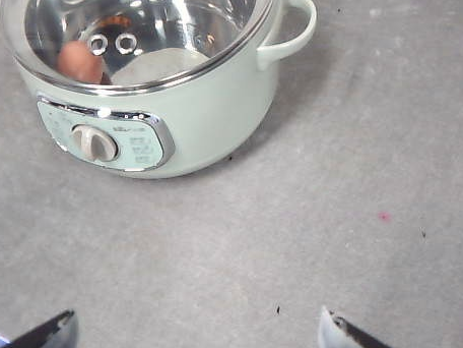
True or false: from the camera, it is false that the pot handle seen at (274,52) is right of the egg seen at (78,64)? False.
If I tell you to grab whichever is farther right in the image, which do you take, the egg seen at (78,64) or the pot handle? The pot handle.
Turning the camera which way, right or left, would succeed in moving the lid toward the centre of the frame? Left.
Left or right: which direction should I push the lid to close its gap with the photo's centre line? Right.
